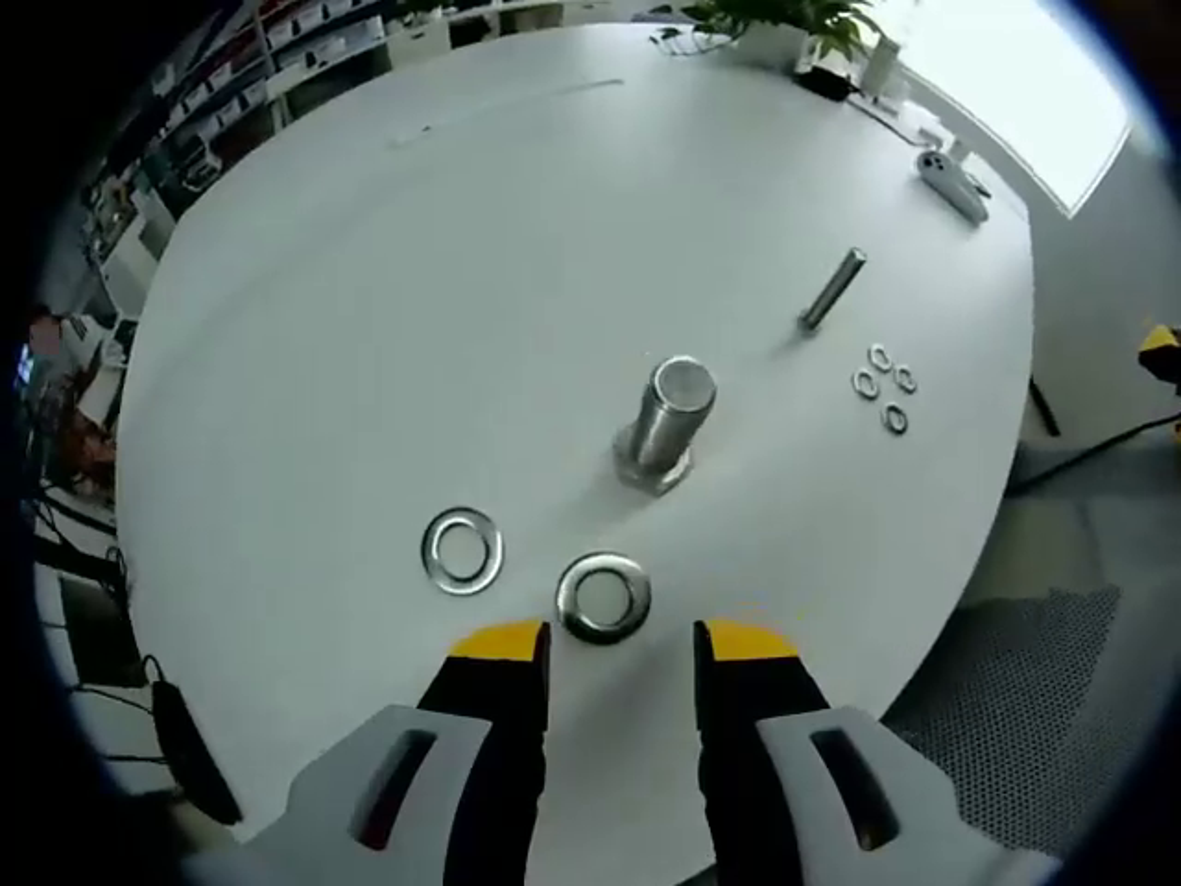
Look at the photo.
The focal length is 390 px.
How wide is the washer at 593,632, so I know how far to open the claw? ~0.038 m
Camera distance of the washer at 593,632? ~0.144 m
